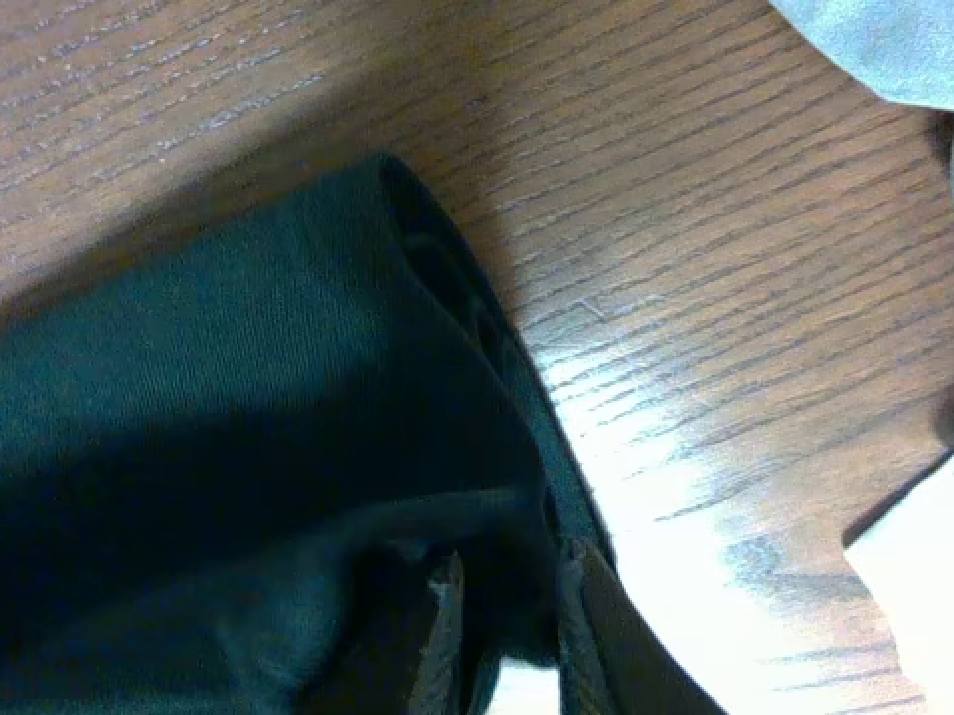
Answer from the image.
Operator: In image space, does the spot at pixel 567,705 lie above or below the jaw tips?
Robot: Below
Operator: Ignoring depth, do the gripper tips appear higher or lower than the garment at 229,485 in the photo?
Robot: Lower
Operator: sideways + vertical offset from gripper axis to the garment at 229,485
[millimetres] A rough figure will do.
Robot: Left 68 millimeters; down 23 millimeters
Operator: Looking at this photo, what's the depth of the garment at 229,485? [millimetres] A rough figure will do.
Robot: 156 millimeters
